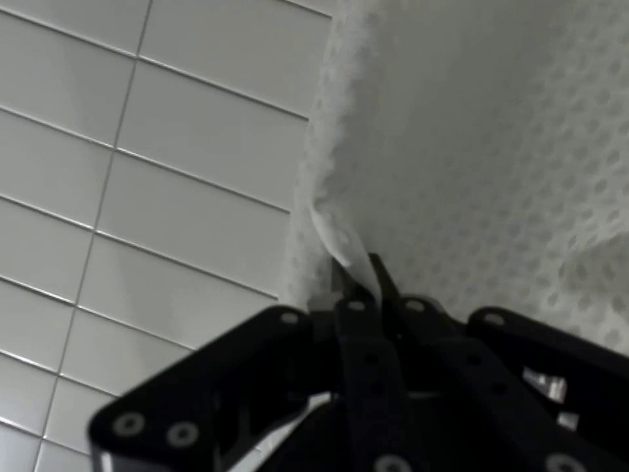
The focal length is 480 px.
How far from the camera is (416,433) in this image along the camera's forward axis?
0.078m

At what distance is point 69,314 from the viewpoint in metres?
0.403

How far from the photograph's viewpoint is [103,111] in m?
0.361

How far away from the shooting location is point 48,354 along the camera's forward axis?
1.356 feet

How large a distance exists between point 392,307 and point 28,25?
0.368m

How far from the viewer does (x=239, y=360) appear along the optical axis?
10.2 centimetres

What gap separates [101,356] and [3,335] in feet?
0.305

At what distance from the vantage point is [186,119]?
0.361 meters

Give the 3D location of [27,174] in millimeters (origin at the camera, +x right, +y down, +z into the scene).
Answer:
(-234, -51, 374)

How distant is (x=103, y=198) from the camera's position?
37.8 cm

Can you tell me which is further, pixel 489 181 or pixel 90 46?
pixel 90 46

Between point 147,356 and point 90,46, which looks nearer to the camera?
point 90,46

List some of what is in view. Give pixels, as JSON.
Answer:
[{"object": "shower curtain", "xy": [476, 184]}]

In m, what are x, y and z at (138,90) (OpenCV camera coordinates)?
(-0.134, -0.111, 0.357)

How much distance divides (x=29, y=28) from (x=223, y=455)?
0.383 m

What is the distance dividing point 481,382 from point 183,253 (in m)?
0.324

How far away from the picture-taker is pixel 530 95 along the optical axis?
0.905ft
